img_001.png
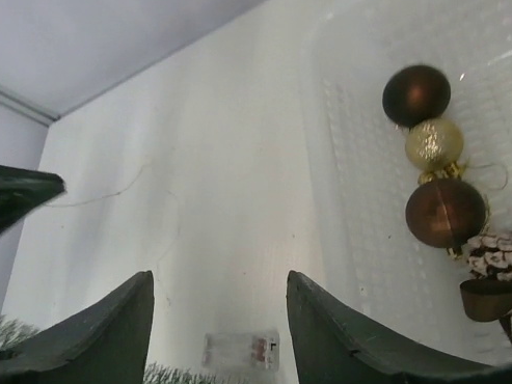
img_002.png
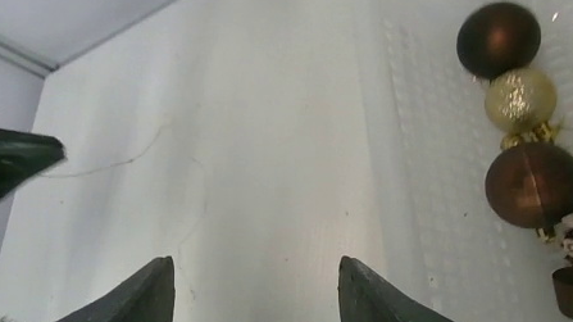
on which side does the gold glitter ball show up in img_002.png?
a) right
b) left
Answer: a) right
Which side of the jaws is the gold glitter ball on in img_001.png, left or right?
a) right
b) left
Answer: a) right
